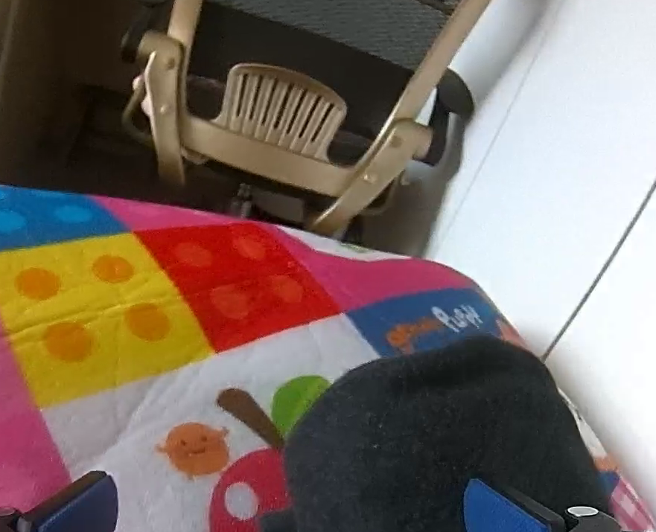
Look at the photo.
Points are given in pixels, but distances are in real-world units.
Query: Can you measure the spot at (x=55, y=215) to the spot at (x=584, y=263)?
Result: Around 52.8cm.
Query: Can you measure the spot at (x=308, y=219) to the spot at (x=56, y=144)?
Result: Around 92.6cm.
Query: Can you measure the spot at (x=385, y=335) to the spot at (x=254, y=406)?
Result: Around 11.1cm.
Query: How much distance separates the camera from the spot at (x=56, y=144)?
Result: Around 142.7cm.
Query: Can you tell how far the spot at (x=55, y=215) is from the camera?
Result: Around 29.3cm.
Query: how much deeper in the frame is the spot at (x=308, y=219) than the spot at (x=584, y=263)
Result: Around 34.0cm.
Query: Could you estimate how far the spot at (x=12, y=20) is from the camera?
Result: Around 95.8cm.
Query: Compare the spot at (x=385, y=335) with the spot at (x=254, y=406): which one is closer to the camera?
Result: The spot at (x=254, y=406).
